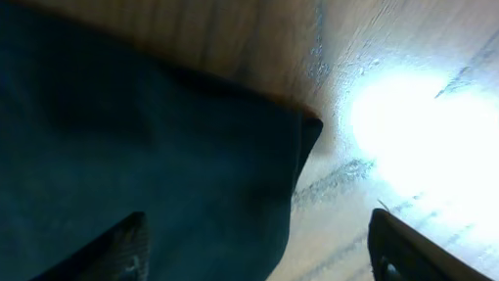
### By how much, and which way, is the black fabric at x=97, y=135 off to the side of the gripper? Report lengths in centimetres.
5.7 centimetres left.

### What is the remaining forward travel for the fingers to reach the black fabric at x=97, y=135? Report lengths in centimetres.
Looks like 2.9 centimetres.

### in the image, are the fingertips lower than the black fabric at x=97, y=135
Yes.

